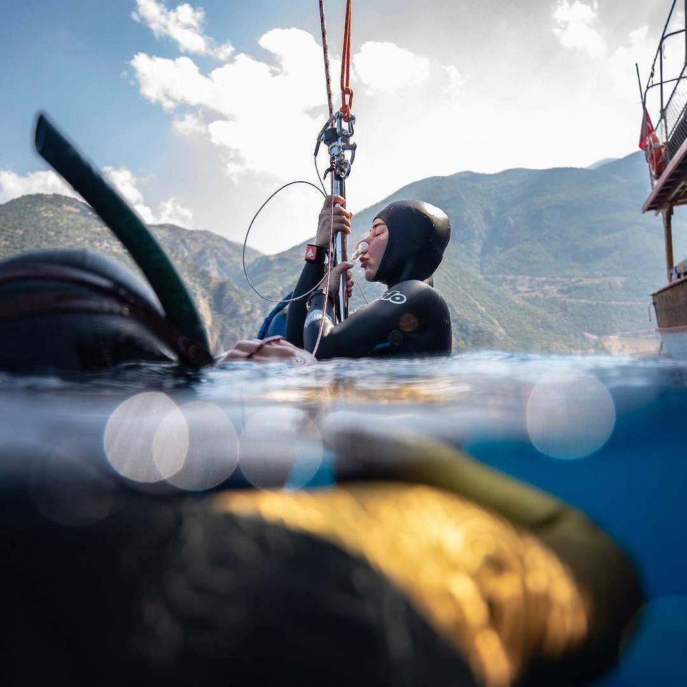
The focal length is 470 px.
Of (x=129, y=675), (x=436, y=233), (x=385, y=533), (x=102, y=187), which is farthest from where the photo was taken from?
(x=436, y=233)

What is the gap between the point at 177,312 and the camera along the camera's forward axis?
220cm

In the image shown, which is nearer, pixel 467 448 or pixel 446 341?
pixel 467 448

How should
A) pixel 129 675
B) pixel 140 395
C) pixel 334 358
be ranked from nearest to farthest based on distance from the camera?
pixel 129 675, pixel 140 395, pixel 334 358

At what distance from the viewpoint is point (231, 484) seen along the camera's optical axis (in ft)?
3.17

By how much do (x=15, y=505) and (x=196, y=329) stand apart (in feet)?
5.31

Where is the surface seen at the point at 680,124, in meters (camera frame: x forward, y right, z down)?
(13.13, 9.45, -6.12)

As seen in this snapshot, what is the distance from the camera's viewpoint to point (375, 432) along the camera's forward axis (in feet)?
4.15

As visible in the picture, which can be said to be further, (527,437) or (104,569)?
(527,437)

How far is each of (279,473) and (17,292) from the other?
1.55 meters

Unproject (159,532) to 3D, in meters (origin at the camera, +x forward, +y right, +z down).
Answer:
(0.79, -0.31, 0.32)

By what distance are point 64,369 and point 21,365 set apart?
17cm

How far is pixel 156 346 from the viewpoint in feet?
7.25

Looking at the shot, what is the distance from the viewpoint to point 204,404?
1.60m

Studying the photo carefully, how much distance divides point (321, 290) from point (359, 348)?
4.27 feet

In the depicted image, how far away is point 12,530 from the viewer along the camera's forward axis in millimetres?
742

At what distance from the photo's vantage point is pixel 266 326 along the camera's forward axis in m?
6.36

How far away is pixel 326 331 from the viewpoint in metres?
4.04

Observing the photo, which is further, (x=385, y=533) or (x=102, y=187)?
(x=102, y=187)

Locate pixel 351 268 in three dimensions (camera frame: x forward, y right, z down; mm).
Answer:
(4598, 78, -739)

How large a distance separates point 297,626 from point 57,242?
52.4 metres

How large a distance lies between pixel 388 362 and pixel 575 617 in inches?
89.3

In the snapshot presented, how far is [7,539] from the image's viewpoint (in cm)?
73
